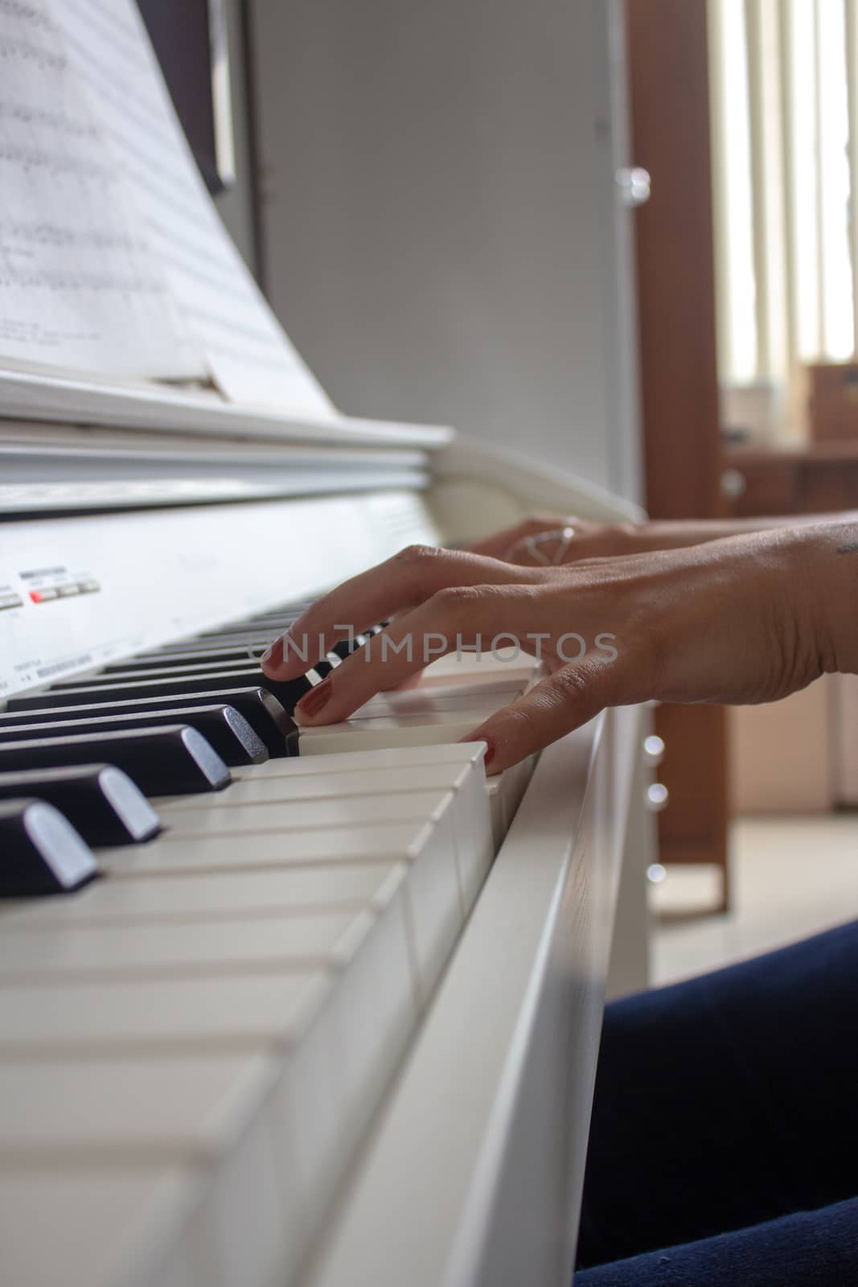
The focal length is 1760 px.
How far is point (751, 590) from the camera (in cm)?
50.5
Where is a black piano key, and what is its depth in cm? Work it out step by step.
Position in the image: (153, 672)
Edge pixels: (51, 688), (256, 662)
Span in the image = sqrt((256 - 51)^2 + (688 - 662)^2) = 207 px
Actual span ≈ 6.0 cm
Distance = focal length * actual span / span in the image = 1760 * 6.0 / 207 = 51.0 cm
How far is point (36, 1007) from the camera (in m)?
0.318
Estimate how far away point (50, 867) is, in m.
0.361
